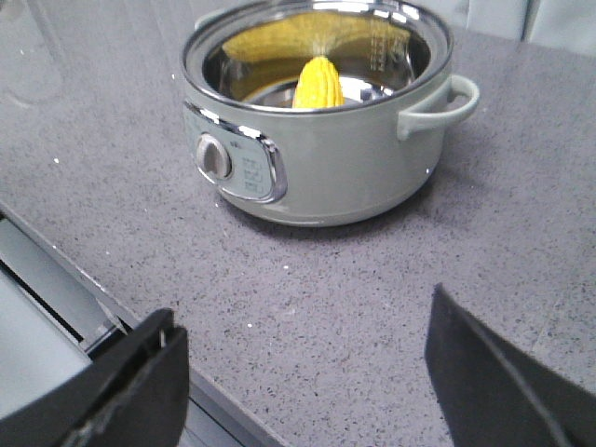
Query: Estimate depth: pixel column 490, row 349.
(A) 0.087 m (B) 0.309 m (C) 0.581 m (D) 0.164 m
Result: A
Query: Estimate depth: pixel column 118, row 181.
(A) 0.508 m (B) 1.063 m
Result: A
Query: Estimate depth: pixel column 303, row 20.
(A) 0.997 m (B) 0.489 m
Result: B
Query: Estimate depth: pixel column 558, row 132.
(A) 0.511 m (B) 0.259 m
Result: A
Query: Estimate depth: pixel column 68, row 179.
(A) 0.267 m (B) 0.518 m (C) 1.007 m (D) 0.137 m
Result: B
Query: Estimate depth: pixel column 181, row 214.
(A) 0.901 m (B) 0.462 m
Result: B
